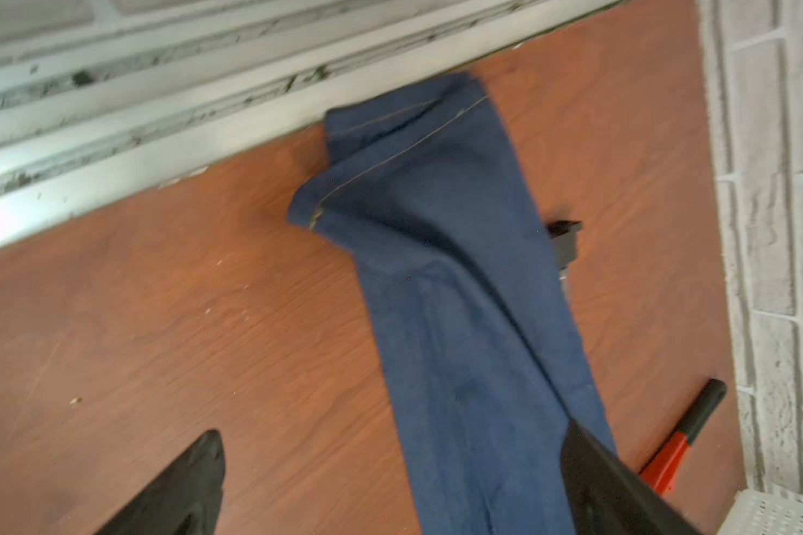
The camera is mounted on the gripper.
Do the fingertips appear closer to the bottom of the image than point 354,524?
no

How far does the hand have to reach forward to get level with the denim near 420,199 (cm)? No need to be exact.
16

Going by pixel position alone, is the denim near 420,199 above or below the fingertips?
above

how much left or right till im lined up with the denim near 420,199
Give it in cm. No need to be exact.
right 2

